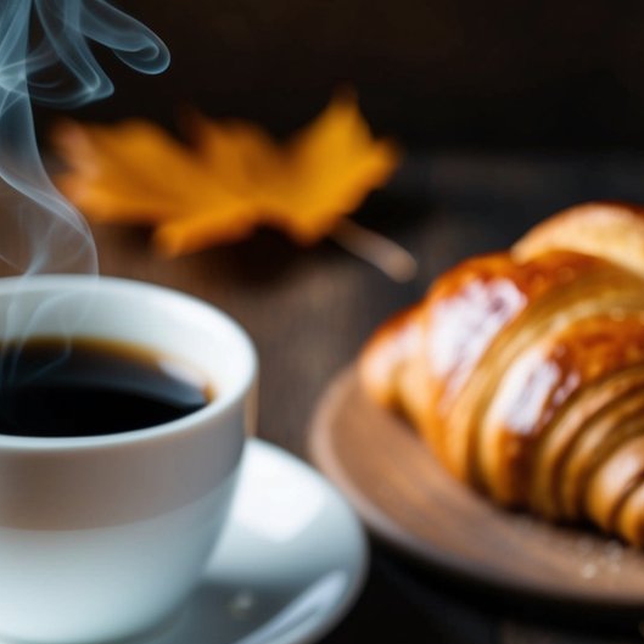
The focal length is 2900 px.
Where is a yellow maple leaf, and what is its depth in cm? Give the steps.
Pixel: (224, 177)
Endpoints: (59, 179), (393, 171)
Span in the image = sqrt((393 - 59)^2 + (179 - 171)^2) = 334 px
True span: about 10.9 cm
Distance from the camera = focal length * true span / span in the image = 2900 * 10.9 / 334 = 94.6 cm
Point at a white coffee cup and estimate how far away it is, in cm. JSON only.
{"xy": [33, 488], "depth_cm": 69.1}
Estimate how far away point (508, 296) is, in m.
0.789
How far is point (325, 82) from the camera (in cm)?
105.1
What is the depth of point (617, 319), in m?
0.781
